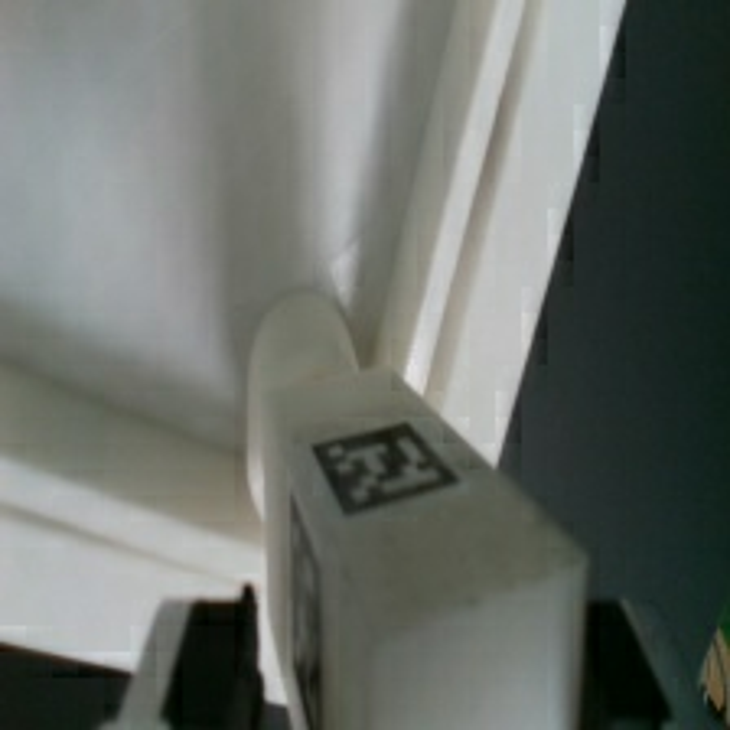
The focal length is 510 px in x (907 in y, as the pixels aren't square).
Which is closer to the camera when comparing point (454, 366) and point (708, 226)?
point (454, 366)

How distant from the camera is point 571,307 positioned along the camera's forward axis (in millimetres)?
175

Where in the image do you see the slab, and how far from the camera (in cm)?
[197,197], 13.6 cm

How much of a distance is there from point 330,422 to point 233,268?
5.8 cm

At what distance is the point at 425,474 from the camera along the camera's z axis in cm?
8.2

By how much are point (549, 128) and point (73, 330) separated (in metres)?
0.125

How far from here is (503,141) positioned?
12.5cm

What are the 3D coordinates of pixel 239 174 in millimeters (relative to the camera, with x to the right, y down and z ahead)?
(-35, -28, 137)

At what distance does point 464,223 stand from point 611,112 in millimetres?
67

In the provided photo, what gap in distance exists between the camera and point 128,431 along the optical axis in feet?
0.458

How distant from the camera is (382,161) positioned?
5.73 inches

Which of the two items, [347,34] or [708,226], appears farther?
[708,226]

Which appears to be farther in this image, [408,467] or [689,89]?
[689,89]

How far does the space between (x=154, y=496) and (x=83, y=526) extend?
0.016m

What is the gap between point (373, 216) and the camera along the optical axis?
0.487ft

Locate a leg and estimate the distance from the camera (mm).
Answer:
[298,337], 139 mm

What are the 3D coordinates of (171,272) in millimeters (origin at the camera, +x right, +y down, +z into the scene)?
(-54, -13, 139)

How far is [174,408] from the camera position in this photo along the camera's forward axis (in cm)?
14.7

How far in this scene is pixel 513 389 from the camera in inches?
5.57
